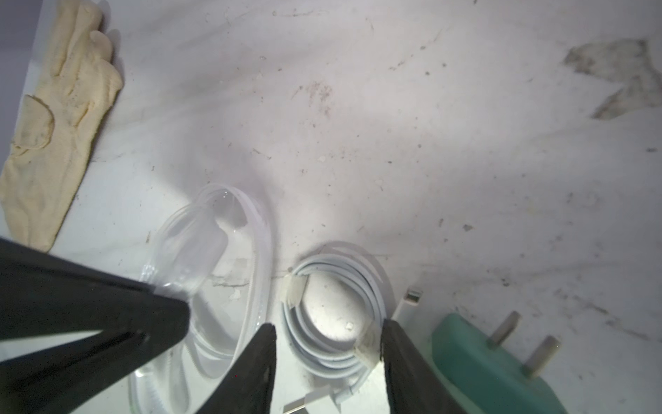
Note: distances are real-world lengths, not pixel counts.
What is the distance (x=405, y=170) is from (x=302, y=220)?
61 millimetres

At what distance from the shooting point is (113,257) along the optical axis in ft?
0.66

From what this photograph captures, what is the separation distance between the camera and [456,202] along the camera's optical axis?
107mm

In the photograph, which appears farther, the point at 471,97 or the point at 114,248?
the point at 114,248

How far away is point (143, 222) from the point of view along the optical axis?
188 mm

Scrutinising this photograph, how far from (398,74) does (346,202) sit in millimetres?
65

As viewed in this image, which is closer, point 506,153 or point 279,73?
point 506,153

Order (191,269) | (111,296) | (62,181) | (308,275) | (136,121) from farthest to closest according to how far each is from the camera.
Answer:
1. (62,181)
2. (136,121)
3. (308,275)
4. (191,269)
5. (111,296)

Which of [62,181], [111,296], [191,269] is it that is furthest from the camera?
[62,181]

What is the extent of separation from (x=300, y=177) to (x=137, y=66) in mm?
188

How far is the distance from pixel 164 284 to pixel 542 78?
17.2 cm

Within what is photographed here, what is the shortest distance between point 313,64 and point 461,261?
0.12 meters

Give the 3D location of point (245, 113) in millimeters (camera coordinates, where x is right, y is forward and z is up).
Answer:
(-56, 152, 57)

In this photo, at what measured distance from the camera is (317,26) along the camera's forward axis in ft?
0.44

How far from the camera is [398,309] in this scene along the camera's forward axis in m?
0.12

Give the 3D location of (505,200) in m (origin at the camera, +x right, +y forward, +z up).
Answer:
(0.073, 0.101, 0.003)

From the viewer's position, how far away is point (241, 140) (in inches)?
6.00

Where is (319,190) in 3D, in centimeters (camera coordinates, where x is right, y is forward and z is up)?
(-0.6, 13.2, 0.9)

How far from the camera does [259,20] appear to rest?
0.15 m

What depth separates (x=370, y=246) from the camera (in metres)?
0.12

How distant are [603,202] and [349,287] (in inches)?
4.18

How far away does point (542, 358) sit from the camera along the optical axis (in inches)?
3.78

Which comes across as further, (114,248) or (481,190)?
(114,248)
